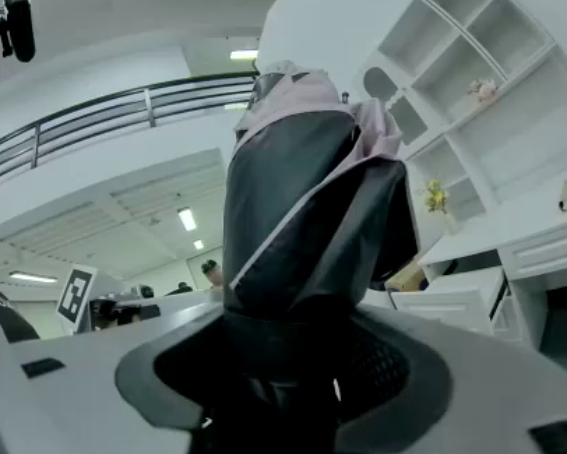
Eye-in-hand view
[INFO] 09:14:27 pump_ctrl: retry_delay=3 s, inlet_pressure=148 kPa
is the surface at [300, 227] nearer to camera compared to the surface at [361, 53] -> Yes
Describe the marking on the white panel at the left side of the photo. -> It has a black-and-white square marker with a blocky pattern, like a fiducial tag.
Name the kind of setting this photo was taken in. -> A large indoor room with an upper level
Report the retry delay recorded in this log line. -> 3 s
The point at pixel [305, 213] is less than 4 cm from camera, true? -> No
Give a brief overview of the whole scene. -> A dark, folded fabric-like item with pale pinkish cloth stands upright in front of the camera, close to the gripper. Behind it are white shelves and drawers with flowers on the right, and a balcony with a dark railing on the left. Part of a person's head is visible in the background under the ceiling lights.
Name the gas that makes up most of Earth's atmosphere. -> Nitrogen
